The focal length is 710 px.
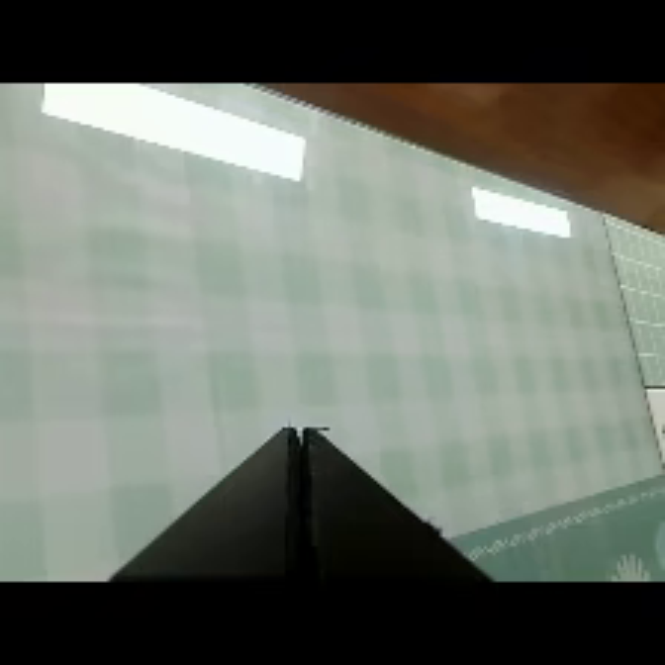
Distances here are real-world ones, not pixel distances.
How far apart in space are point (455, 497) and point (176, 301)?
308mm

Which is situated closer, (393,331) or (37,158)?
(37,158)

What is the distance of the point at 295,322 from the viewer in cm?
52.7

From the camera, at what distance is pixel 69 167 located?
424mm

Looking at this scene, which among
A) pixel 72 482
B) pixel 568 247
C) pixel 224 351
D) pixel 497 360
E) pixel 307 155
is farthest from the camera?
pixel 568 247

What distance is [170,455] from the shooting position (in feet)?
1.397

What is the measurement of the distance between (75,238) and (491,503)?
1.424ft

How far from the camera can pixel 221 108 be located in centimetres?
52.4

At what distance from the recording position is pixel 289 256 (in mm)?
539

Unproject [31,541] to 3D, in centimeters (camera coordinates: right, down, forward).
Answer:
(-14.0, 9.9, 35.8)

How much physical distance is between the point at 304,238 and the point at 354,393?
12.6 centimetres

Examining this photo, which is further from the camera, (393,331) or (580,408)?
(580,408)

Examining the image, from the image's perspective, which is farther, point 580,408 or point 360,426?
point 580,408

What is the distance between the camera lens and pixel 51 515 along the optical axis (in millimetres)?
368

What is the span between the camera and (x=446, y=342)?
0.661 metres

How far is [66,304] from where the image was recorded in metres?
0.402

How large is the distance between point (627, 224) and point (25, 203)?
933mm

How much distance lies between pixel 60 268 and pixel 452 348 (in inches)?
15.00

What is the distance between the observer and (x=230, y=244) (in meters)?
0.499

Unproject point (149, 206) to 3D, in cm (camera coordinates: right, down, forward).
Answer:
(-10.3, -8.9, 45.9)

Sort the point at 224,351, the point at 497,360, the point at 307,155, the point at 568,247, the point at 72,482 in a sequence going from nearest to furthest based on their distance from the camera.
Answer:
the point at 72,482 → the point at 224,351 → the point at 307,155 → the point at 497,360 → the point at 568,247

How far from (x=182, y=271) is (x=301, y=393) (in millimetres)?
123

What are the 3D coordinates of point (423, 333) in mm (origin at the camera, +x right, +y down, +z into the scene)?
(101, -9, 637)
